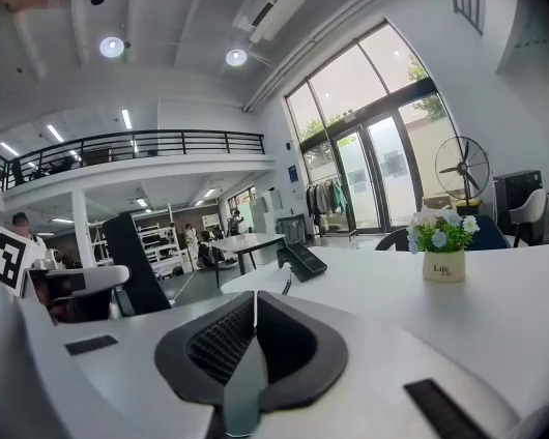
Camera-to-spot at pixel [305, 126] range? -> 4.13 m
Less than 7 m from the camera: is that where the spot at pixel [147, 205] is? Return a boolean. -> True
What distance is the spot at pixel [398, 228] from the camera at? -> 2.87 m
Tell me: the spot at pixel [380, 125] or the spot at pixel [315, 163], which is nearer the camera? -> The spot at pixel [380, 125]
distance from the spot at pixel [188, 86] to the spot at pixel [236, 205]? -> 4.59 m
